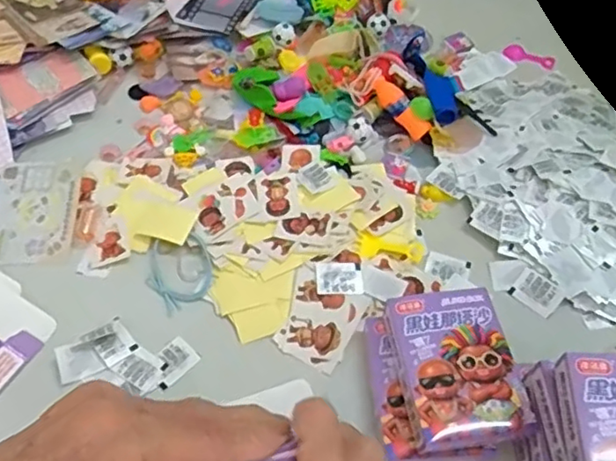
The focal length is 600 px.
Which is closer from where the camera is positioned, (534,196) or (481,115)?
(534,196)

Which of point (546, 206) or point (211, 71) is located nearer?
point (546, 206)

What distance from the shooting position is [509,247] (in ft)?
1.456

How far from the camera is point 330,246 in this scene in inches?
17.23

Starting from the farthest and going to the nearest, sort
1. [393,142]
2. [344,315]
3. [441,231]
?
[393,142] > [441,231] > [344,315]

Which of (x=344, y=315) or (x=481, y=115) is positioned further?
(x=481, y=115)

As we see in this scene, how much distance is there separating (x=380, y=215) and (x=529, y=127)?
0.151 metres

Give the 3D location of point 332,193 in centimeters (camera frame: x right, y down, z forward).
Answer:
(1.8, -2.8, 45.7)

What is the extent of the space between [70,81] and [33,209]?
0.131 meters

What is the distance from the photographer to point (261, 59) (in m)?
0.562

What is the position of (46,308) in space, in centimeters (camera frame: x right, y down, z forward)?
(-18.4, 5.5, 42.5)

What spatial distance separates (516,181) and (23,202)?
380mm

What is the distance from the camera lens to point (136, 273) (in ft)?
1.435

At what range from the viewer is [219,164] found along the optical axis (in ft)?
1.592

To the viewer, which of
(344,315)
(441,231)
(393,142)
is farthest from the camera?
(393,142)

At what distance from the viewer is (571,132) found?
1.592 ft

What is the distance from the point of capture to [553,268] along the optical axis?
1.402ft

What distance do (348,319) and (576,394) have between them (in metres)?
0.157

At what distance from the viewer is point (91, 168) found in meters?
0.492

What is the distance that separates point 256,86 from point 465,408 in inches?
12.49

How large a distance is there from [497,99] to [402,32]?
0.128m

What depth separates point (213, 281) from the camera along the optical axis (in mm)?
431

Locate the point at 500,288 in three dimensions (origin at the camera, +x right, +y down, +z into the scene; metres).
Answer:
(0.139, 0.042, 0.434)
